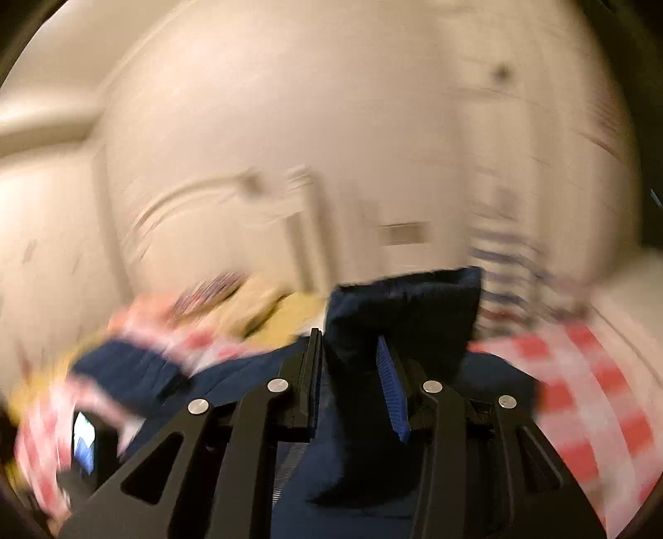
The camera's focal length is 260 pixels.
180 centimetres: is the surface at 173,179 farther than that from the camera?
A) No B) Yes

A)

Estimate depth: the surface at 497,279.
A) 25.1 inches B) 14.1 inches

A)

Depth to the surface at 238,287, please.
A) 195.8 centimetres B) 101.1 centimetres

B)

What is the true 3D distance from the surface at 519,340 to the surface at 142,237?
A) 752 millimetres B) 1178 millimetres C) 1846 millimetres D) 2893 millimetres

C)

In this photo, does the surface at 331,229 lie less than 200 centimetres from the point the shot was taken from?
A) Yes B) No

A)

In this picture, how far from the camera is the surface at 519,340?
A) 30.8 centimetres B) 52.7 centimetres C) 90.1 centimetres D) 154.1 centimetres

A)

